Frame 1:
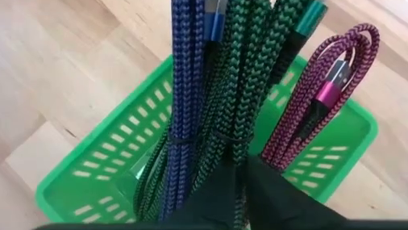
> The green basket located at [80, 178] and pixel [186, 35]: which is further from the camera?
green basket located at [80, 178]
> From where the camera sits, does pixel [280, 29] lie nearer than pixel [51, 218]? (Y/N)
Y
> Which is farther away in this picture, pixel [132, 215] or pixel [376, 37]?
pixel [132, 215]
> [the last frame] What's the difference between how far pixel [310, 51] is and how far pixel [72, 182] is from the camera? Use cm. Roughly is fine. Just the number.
7
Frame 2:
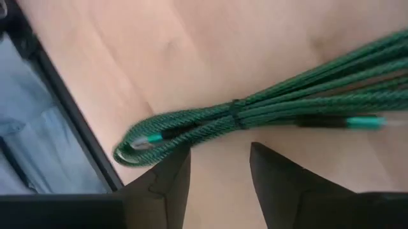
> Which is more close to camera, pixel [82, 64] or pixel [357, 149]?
pixel [357, 149]
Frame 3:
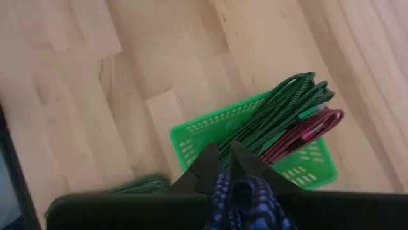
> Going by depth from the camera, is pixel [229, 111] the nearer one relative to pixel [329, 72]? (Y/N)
Y
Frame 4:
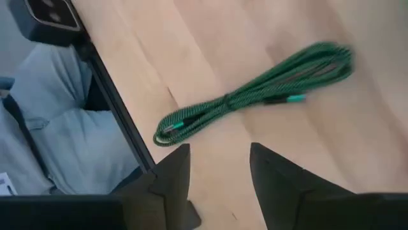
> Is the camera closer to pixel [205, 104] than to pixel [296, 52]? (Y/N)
N
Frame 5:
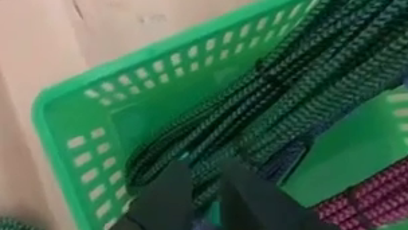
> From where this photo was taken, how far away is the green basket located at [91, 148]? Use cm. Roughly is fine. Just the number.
17
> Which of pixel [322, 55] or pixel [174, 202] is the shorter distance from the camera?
pixel [174, 202]
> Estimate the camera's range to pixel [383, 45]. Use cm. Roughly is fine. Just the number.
14
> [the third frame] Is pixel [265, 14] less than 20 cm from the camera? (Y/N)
N
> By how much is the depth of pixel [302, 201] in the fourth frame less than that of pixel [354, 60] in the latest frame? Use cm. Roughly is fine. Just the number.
8
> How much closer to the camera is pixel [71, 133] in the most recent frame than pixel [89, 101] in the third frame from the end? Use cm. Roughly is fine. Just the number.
13
